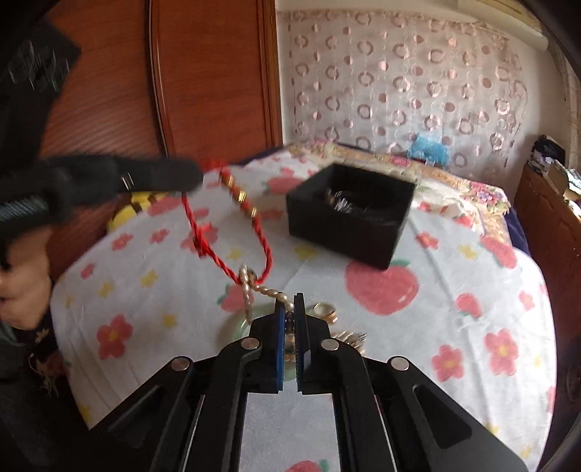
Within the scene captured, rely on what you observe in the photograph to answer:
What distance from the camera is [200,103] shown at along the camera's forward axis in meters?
0.811

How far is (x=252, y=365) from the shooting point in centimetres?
7.2

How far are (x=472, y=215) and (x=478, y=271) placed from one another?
0.852 m

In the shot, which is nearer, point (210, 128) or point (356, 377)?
point (356, 377)

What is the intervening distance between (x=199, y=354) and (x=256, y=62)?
4.562ft

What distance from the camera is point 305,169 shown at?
1.073 metres

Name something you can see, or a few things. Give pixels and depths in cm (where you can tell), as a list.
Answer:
- strawberry-print tablecloth (454, 309): 17.2 cm
- pearl necklace (254, 287)
- red cord bracelet (225, 236)
- green jade bangle (239, 328)
- gold ring (323, 312)

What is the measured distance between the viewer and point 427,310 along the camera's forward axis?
0.177m

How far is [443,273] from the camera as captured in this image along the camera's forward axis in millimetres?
208

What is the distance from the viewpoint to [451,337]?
150mm

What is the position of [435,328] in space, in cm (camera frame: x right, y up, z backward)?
(13.3, -7.5, -16.1)

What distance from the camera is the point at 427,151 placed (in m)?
1.529

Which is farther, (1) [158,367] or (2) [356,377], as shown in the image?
(1) [158,367]

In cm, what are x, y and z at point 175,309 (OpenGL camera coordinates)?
(-11.3, -6.4, -19.7)

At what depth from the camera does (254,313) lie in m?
0.192

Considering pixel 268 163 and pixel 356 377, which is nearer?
pixel 356 377

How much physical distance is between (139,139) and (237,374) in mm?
958

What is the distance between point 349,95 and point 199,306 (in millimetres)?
2121
